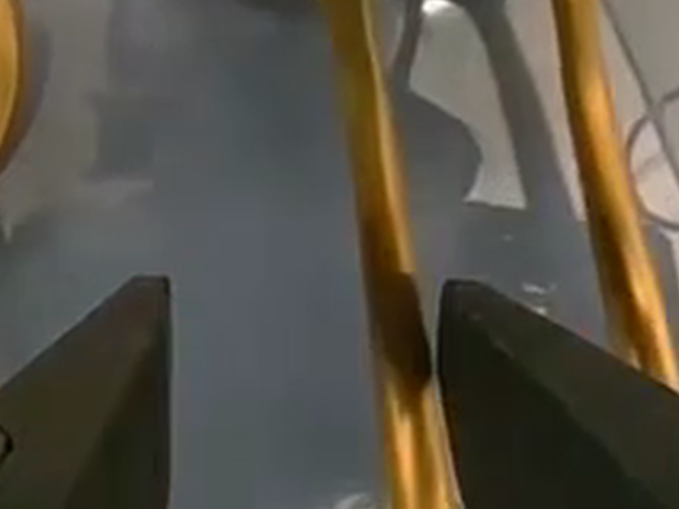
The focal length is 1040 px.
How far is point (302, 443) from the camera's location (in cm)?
12.5

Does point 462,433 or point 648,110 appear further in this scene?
point 648,110

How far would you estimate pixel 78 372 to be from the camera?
0.264 ft

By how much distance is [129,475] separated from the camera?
0.261ft

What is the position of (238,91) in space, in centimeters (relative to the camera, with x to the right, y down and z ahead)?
(-1.2, -1.9, 11.9)

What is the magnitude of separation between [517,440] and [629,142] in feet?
0.171

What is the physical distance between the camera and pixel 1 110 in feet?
0.339

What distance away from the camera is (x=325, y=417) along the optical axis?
0.125 meters

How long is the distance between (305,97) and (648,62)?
0.042 meters

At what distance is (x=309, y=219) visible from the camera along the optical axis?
4.81 inches

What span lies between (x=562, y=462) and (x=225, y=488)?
5.4 centimetres

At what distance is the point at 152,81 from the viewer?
118 mm

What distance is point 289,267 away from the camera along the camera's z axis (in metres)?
0.123

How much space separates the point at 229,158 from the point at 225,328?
20 mm

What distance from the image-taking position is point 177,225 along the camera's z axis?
4.74 inches

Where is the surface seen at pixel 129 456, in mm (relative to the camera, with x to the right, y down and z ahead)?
(-16, 15, 79)

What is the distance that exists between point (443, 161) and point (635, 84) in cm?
2.6

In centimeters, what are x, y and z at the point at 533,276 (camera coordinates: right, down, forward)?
(2.2, 0.2, 12.6)

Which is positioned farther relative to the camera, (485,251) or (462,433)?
(485,251)
